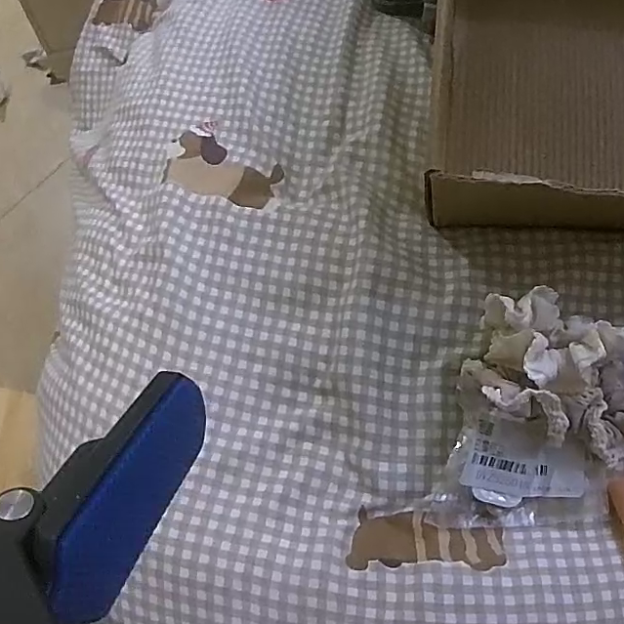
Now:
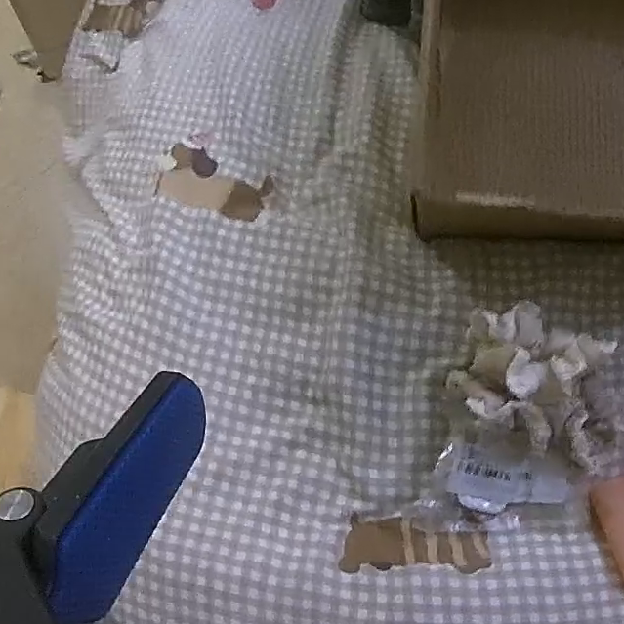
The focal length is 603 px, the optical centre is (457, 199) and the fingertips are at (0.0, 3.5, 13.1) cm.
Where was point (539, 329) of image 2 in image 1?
[557, 316]
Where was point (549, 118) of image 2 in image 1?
[564, 106]
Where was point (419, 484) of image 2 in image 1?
[431, 478]
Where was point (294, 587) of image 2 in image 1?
[299, 584]
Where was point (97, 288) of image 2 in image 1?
[101, 276]
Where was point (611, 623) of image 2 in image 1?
out of view
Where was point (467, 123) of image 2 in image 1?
[482, 109]
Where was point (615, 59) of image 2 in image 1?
out of view
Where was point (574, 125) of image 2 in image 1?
[590, 113]
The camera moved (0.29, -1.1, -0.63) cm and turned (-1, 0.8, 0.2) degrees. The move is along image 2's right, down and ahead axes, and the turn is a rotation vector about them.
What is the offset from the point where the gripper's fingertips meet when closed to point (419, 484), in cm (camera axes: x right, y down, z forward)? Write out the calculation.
Match in image 1: (431, 478)
Lens distortion: too large to triangulate
Depth ≈ 23.1 cm
Right of the camera ≈ -1.6 cm
Down from the camera ≈ 11.9 cm
From the fingertips = (right, down, depth) − fingertips = (-1.6, 11.9, 23.1) − (0.0, 3.5, 13.1) = (-1.6, 8.4, 10.0) cm
Between the fingers? no
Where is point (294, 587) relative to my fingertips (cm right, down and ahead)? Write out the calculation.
Match in image 1: (299, 584)
Lens distortion: too large to triangulate
Depth ≈ 19.2 cm
Right of the camera ≈ -6.3 cm
Down from the camera ≈ 15.0 cm
From the fingertips = (right, down, depth) − fingertips = (-6.3, 15.0, 19.2) − (0.0, 3.5, 13.1) = (-6.3, 11.5, 6.1) cm
Between the fingers? no
